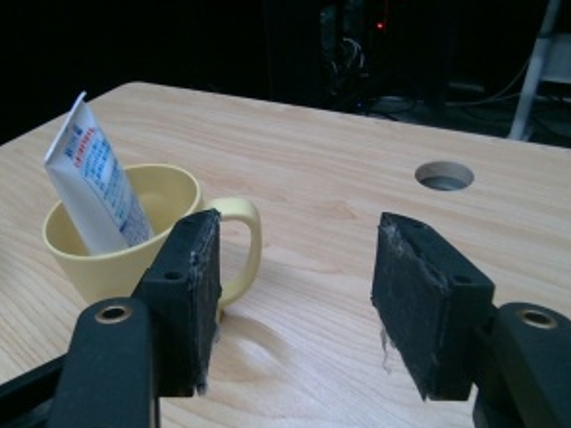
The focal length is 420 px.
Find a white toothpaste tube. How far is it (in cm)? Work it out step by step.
Location: (101, 201)
Endpoints: (63, 126), (123, 247)
Size in the image = sqrt((123 - 63)**2 + (247 - 126)**2) = 135 px
Physical size ~ 6.0 cm
Distance = focal length * physical size / size in the image = 420 * 6.0 / 135 = 18.7 cm
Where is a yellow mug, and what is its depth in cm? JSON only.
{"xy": [103, 274], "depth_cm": 20.4}
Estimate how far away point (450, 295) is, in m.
0.072
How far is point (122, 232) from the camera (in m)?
0.199
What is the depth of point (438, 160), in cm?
39.8
